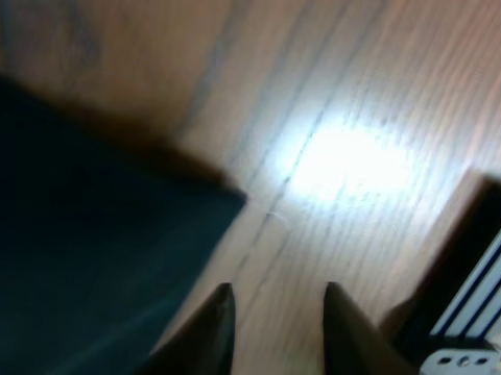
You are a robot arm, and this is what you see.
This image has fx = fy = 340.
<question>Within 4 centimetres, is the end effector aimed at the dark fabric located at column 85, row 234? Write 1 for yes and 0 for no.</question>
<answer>0</answer>
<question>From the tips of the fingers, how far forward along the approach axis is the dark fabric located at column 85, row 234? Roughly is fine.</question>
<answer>4 centimetres</answer>
